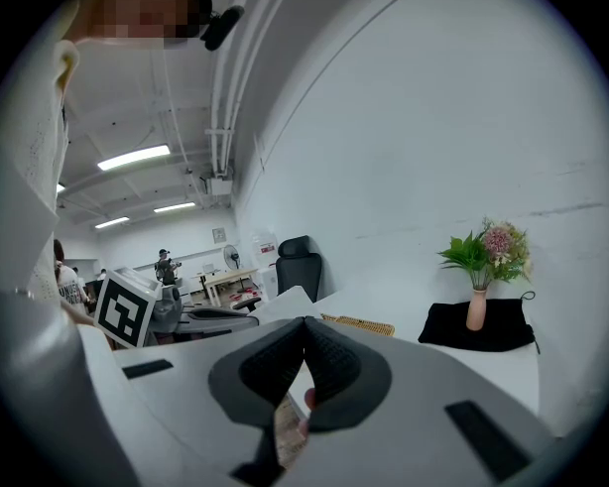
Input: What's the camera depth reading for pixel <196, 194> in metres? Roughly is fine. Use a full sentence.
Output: In this image, the depth of pixel <196, 194> is roughly 3.8 m.
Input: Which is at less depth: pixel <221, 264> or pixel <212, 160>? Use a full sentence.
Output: Between pixel <221, 264> and pixel <212, 160>, the one more in the foreground is pixel <212, 160>.
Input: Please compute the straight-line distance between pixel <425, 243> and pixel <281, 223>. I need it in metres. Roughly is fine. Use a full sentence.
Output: The 3D distance between pixel <425, 243> and pixel <281, 223> comes to 1.3 m.
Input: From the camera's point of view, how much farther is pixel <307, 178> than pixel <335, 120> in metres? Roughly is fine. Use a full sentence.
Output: Pixel <307, 178> is farther from the camera than pixel <335, 120> by 0.3 m.
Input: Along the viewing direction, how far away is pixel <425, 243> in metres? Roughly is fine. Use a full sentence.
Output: Relative to the camera, pixel <425, 243> sits at a depth of 0.5 m.
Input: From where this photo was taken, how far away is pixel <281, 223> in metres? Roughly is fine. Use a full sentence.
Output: Pixel <281, 223> appears at a camera distance of 1.6 m.
